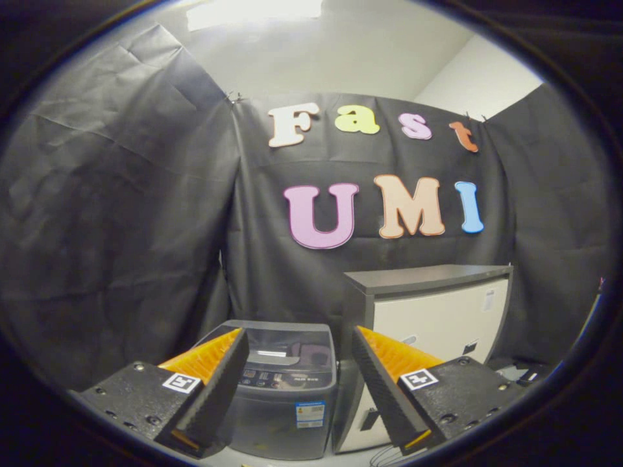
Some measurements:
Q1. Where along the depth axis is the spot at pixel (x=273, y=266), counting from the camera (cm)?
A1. 80.4 centimeters.

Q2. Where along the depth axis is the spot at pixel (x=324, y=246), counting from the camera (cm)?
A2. 80.2 centimeters.

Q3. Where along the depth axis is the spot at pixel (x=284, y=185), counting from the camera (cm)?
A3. 82.6 centimeters.

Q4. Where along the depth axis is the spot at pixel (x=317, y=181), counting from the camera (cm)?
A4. 81.9 centimeters.

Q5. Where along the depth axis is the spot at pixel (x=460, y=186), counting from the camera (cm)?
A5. 80.2 centimeters.

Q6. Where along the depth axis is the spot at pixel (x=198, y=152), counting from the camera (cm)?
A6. 62.1 centimeters.

